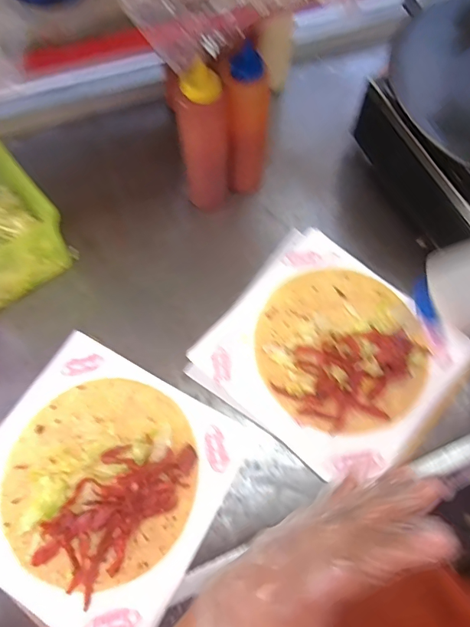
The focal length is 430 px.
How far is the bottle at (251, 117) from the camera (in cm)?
55.3
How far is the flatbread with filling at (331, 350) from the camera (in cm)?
52.3
